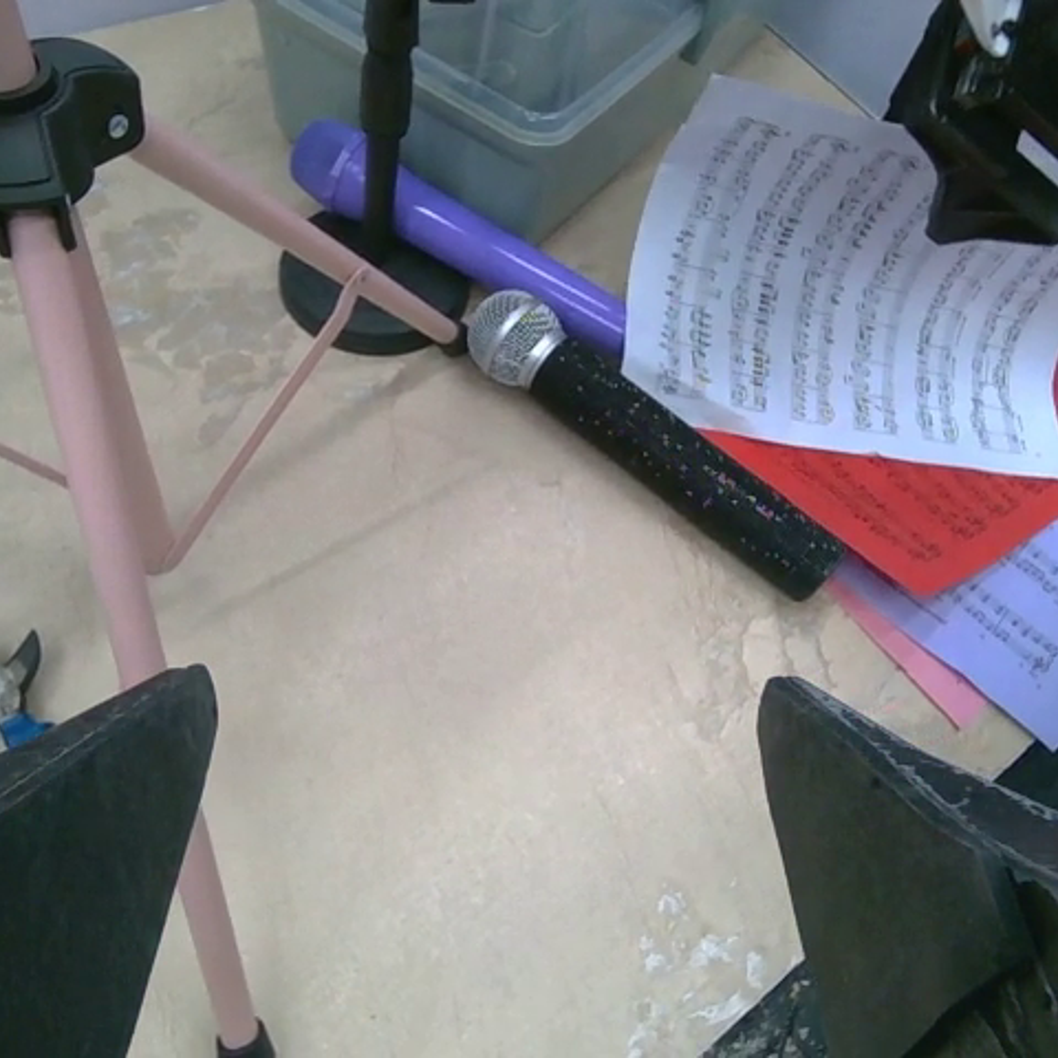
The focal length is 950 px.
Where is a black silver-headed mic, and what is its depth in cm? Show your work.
Pixel: (523, 351)
Edges: (476, 309), (828, 574)
Size in the image = √((828 - 476)² + (574 - 309)²) = 441 px
Physical size ≈ 23.0 cm
Distance from the camera = focal length · physical size / size in the image = 950 · 23.0 / 441 = 49.5 cm
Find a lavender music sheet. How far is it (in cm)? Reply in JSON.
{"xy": [1030, 622], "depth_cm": 52.2}
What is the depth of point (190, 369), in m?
0.509
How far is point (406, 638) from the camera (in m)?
0.455
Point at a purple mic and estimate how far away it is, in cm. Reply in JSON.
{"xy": [446, 230], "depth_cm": 53.0}
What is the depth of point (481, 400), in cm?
53.3
